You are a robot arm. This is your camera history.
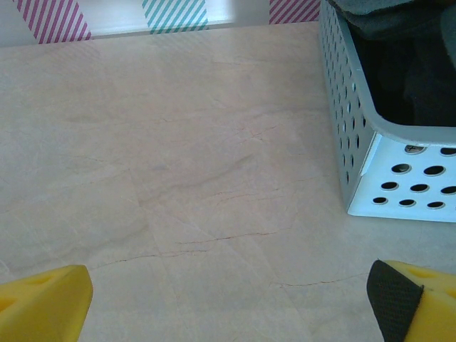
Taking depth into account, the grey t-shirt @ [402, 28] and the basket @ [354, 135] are six centimetres apart.
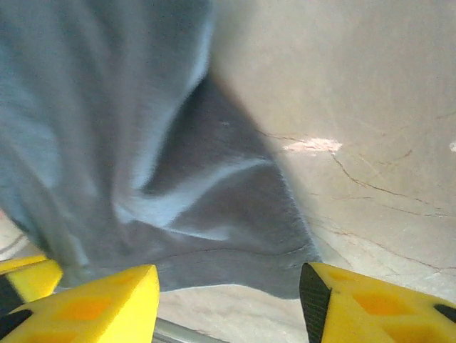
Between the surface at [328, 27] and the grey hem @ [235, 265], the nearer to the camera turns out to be the surface at [328, 27].
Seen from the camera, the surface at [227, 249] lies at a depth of fourteen centimetres.
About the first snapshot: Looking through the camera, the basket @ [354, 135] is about sixteen centimetres away.
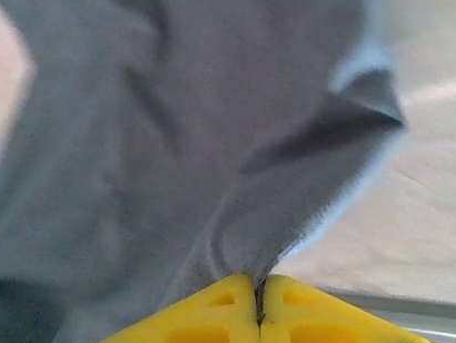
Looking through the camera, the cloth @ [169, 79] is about twenty-two centimetres away.
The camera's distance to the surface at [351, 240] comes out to twenty-three centimetres.
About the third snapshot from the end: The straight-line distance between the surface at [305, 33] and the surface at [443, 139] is twenty-nine centimetres.
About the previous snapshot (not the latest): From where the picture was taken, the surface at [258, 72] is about nine centimetres away.
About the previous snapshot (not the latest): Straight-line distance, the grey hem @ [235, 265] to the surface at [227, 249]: one centimetre.
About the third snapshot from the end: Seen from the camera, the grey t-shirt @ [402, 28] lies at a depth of fourteen centimetres.
